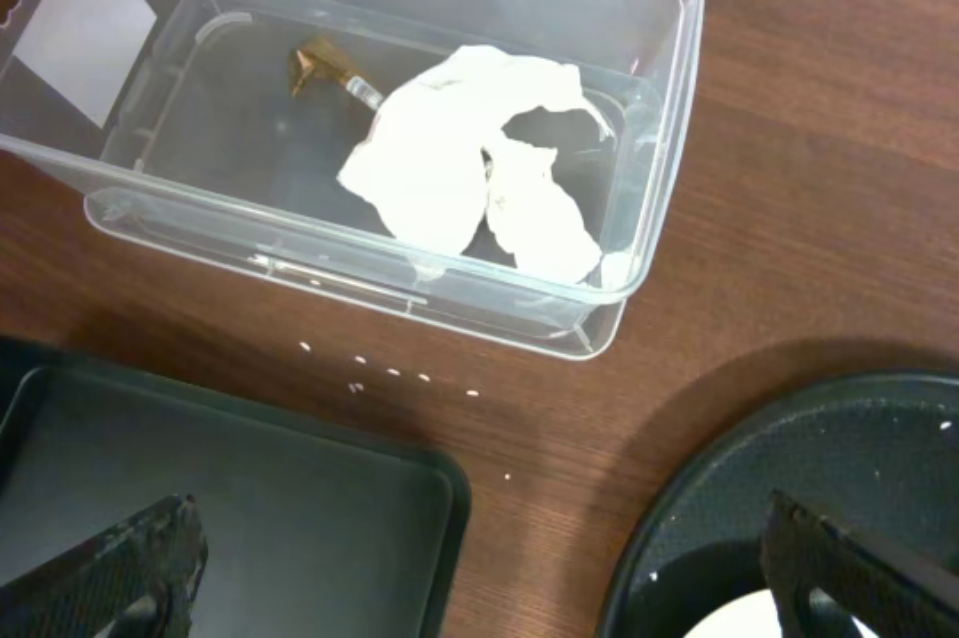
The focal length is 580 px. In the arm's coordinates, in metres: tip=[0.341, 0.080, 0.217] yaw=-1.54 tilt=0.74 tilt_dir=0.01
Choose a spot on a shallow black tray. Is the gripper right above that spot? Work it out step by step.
Shallow black tray: at (64, 436)
Going straight down, the gripper lands at: (477, 498)
Gap right in the image: about -0.229 m
Gap up in the image: about 0.030 m
Image right, in the arm's axes = (cos(yaw), sin(yaw)) = (cos(-1.54), sin(-1.54)) = (0.031, -1.000)
Image up, in the arm's axes = (-sin(yaw), cos(yaw)) = (1.000, 0.031)
Move = gap right * image right + gap up * image up = -0.229 * (0.031, -1.000) + 0.030 * (1.000, 0.031) = (0.023, 0.230) m
Target = tip + move = (0.341, 0.080) + (0.023, 0.230) = (0.364, 0.310) m
Distance to move = sqrt(0.023^2 + 0.230^2) = 0.231 m
Lined up (within 0.02 m)? 0.231 >= 0.02, so no
